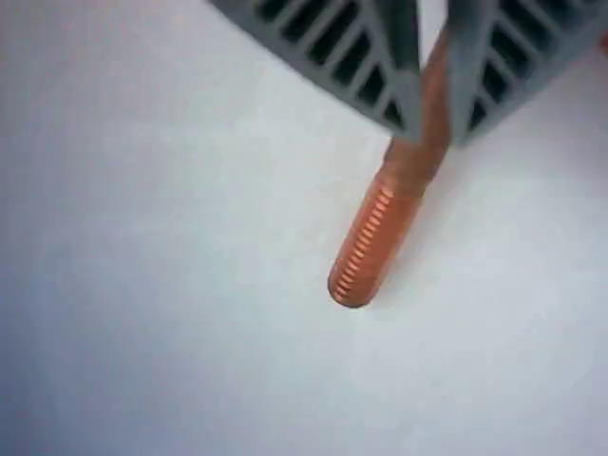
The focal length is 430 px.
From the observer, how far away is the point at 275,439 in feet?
0.495

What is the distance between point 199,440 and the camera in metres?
0.146

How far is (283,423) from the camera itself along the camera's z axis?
153 millimetres

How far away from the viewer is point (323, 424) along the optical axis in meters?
0.156

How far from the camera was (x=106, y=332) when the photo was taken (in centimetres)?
15.0

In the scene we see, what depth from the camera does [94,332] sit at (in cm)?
14.9

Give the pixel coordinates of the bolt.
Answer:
(375, 237)

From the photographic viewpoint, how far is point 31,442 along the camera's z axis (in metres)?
0.136

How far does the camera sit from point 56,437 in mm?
138
